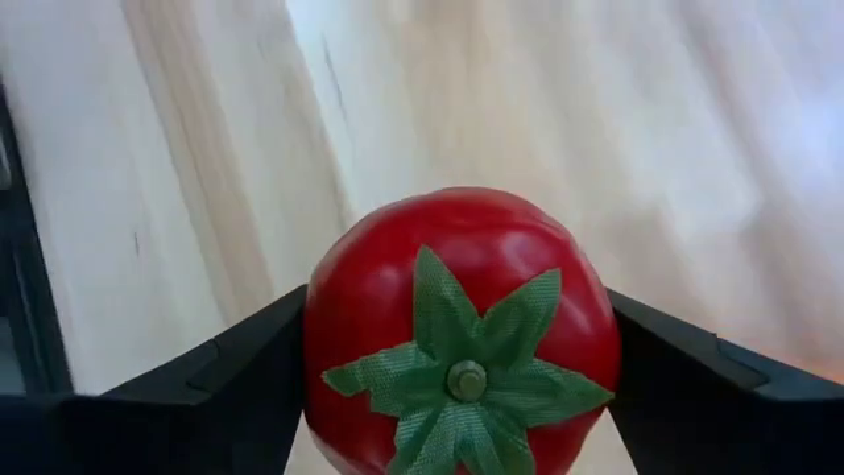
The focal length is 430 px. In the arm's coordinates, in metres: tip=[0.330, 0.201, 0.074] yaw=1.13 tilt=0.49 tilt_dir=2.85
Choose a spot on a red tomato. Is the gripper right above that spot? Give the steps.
Red tomato: at (460, 317)
Going straight down, the gripper lands at: (462, 308)
Gap right in the image ≈ 0.000 m
Gap up in the image ≈ 0.000 m
Image right, in the arm's axes = (cos(yaw), sin(yaw)) = (cos(1.13), sin(1.13)) = (0.427, 0.904)
Image up, in the arm's axes = (-sin(yaw), cos(yaw)) = (-0.904, 0.427)
Move = gap right × image right + gap up × image up = 0.000 × (0.427, 0.904) + 0.000 × (-0.904, 0.427) = (0.000, 0.000) m
New position = tip + move = (0.330, 0.201) + (0.000, 0.000) = (0.330, 0.201) m
Length of the move = √(0.000² + 0.000²) = 0.000 m
Lined up (within 0.02 m)? 0.000 < 0.02, so yes
